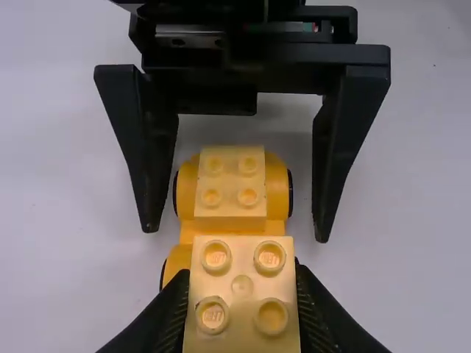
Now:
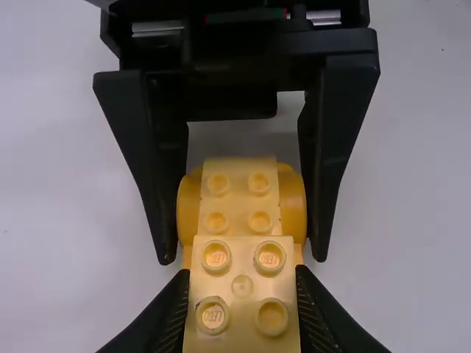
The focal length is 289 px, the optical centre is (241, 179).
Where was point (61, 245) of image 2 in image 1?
[82, 217]
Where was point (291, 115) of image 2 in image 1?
[294, 114]
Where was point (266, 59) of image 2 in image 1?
[276, 62]
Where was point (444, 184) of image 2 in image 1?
[425, 183]
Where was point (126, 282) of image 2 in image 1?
[140, 251]
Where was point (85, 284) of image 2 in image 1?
[103, 251]
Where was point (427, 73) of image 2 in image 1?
[419, 84]
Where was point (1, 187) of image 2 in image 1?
[29, 163]
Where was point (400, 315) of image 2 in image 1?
[379, 290]
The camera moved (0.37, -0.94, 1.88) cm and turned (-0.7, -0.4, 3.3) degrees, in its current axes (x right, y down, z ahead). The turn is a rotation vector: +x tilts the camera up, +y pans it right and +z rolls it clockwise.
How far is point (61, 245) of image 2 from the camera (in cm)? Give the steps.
Match in image 1: (82, 217)
Lens distortion: small
Without the rotation = (82, 217) rotated by (0.7, 0.4, -3.3) degrees = (87, 222)
Parallax in x = 87 − 61 = 26 px
Pixels from centre = 87 − 241 = -154 px
Depth = (focal length × move right − pixels from centre × move ahead) ÷ parallax = (289 × 0.37 − (-154) × 1.88) ÷ 26 = (106.93 − (-289.52)) ÷ 26 = 396.45 ÷ 26 = 15.2 cm
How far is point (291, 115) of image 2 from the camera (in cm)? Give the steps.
Match in image 1: (294, 114)
Lens distortion: small
Without the rotation = (294, 114) rotated by (0.7, 0.4, -3.3) degrees = (292, 107)
Parallax in y = 107 − 115 = -8 px, too small to triangulate
Depth by eye ≈ 18.4 cm
